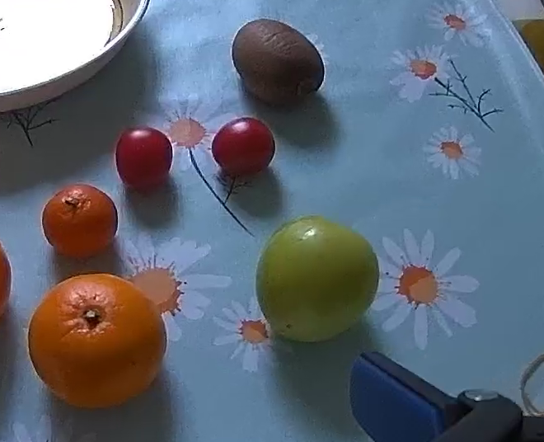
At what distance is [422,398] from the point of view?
0.108 m

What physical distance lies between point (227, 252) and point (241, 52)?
0.129 meters

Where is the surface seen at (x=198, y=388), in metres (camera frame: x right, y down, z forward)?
(-0.031, 0.074, 0.264)

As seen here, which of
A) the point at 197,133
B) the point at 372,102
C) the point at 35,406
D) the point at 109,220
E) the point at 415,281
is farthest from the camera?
the point at 372,102

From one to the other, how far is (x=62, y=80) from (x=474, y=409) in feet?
0.961

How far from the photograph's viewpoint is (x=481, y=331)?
29.8cm

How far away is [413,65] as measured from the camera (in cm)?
40.7

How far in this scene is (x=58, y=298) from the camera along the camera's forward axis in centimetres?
23.6

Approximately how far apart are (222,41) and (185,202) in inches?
5.30

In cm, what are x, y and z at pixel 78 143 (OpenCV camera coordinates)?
(-10.8, -4.4, 33.3)

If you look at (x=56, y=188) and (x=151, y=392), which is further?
(x=56, y=188)

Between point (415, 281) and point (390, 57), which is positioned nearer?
point (415, 281)

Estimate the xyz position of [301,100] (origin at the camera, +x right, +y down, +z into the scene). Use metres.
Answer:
(0.018, -0.071, 0.361)

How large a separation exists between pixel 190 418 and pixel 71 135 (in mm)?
176

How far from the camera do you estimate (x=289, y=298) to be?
25.6 centimetres

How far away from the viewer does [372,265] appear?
26.2cm

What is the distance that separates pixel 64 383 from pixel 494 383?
0.201 m

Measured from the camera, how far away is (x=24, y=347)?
261 mm

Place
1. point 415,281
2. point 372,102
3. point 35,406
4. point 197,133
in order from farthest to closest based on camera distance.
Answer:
1. point 372,102
2. point 197,133
3. point 415,281
4. point 35,406

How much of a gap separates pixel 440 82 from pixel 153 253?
0.755 feet

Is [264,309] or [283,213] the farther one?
[283,213]

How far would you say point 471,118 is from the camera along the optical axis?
1.265ft

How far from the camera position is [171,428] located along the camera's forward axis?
0.251 meters
